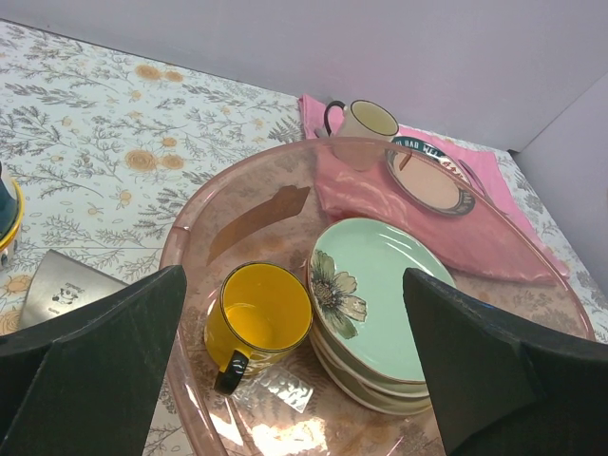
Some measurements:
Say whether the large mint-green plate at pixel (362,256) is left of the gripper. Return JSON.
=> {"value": false}
